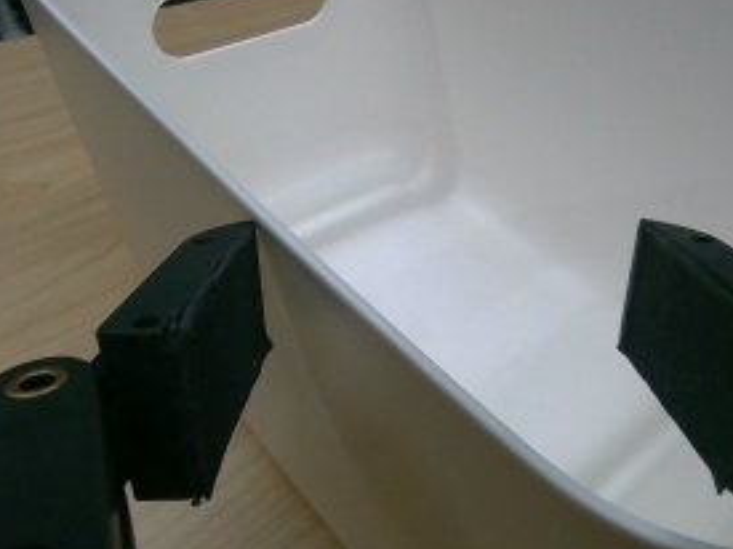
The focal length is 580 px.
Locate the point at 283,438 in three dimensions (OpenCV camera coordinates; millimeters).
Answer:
(-25, 51, 182)

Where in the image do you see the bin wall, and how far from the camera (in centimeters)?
[590,137], 26.1 centimeters

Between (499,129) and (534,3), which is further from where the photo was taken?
(499,129)

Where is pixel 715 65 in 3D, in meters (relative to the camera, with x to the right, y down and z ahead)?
(0.137, -0.083, 0.218)

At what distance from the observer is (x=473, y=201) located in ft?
1.006

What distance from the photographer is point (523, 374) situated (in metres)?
0.240

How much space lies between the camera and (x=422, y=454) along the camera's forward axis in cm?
9.6

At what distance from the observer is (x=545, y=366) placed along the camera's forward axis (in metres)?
0.242

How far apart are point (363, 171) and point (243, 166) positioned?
0.063m

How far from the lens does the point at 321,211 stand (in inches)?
11.80

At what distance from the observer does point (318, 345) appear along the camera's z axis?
11.0cm

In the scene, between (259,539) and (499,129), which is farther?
(499,129)

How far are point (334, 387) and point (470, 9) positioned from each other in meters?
0.238

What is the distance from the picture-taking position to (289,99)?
29.2cm

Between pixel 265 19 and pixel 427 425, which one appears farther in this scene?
pixel 265 19

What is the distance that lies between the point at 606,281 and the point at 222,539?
0.645ft

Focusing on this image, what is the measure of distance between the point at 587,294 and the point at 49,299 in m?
0.248

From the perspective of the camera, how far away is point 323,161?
0.309m
